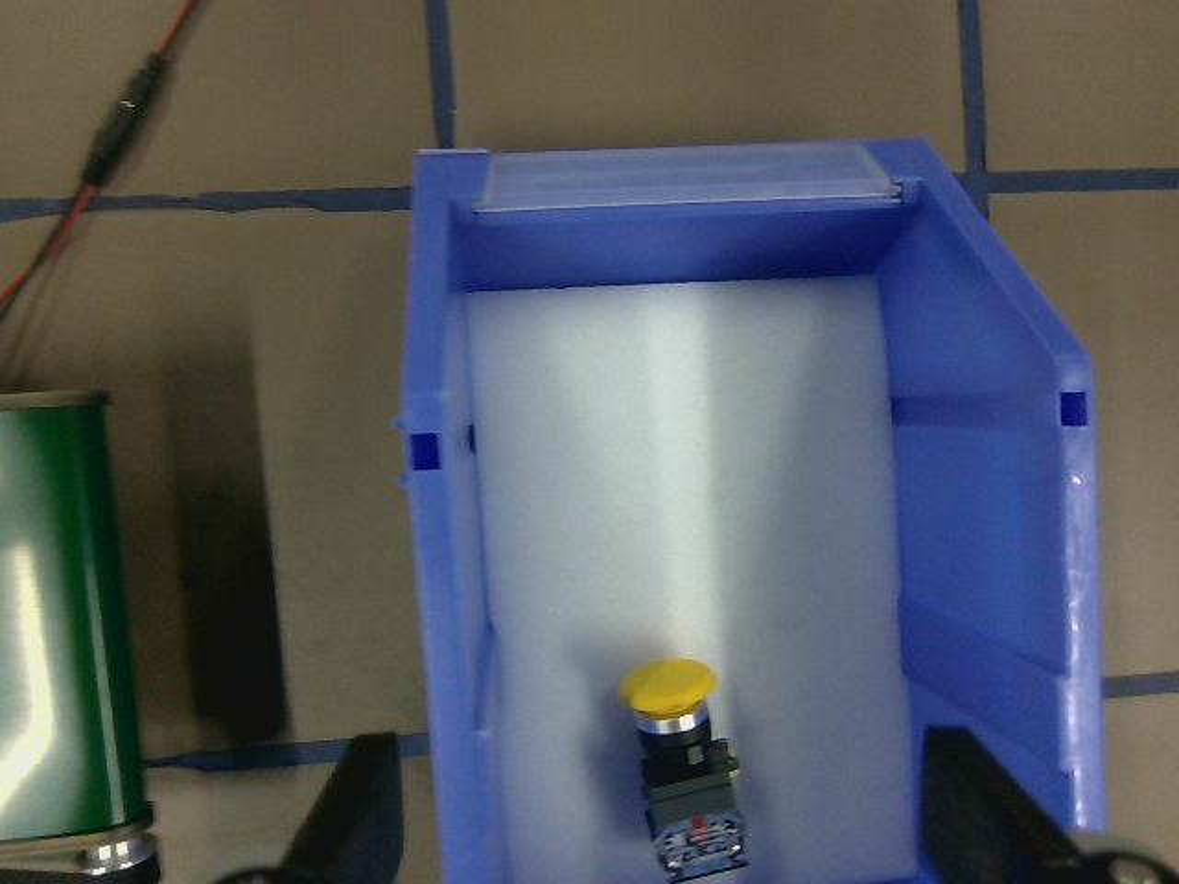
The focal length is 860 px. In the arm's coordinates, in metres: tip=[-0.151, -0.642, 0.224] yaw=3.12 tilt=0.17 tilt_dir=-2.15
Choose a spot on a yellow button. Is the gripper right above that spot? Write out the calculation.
Yellow button: pixel (665, 689)
Where the gripper would land: (583, 599)
Offset right in the picture: about 0.030 m
Offset up in the picture: about -0.031 m
Picture right, in the arm's axes = (cos(yaw), sin(yaw)) = (cos(3.12), sin(3.12)) = (-1.000, 0.022)
Picture up, in the arm's axes = (-sin(yaw), cos(yaw)) = (-0.022, -1.000)
Move = offset right * picture right + offset up * picture up = 0.030 * (-1.000, 0.022) + (-0.031) * (-0.022, -1.000) = (-0.029, 0.032) m
Goal = tip + move = (-0.151, -0.642) + (-0.029, 0.032) = (-0.180, -0.610) m
Distance to move = sqrt((-0.029)^2 + 0.032^2) = 0.043 m
Lined up (within 0.02 m)? 0.043 >= 0.02, so no
